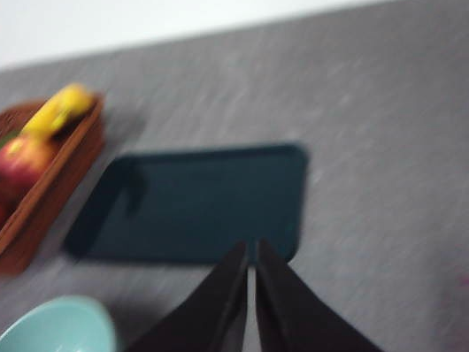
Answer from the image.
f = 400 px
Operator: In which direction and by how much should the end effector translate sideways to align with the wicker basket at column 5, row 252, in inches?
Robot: 9.9 left
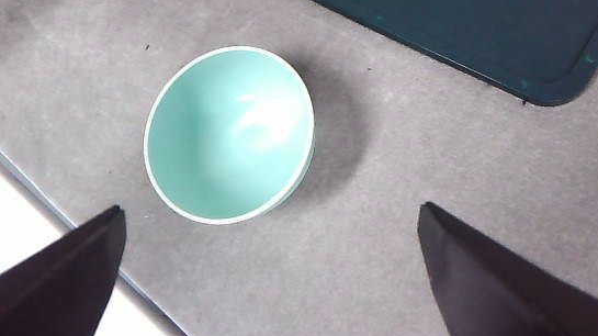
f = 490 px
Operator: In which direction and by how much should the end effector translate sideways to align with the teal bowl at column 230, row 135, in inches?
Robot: 1.3 left
